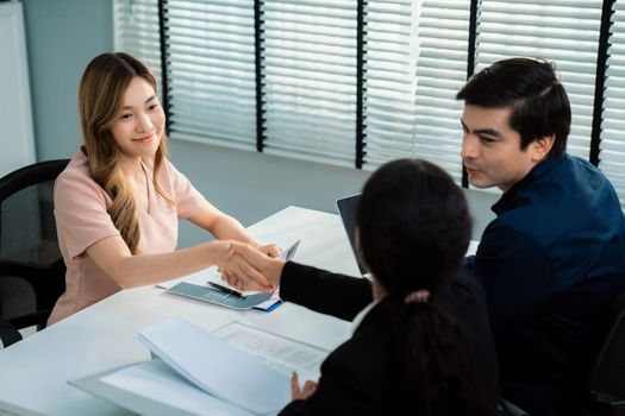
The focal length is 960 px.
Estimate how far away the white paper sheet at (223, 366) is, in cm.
182.5
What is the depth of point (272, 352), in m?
1.978
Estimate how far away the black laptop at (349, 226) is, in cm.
231.8
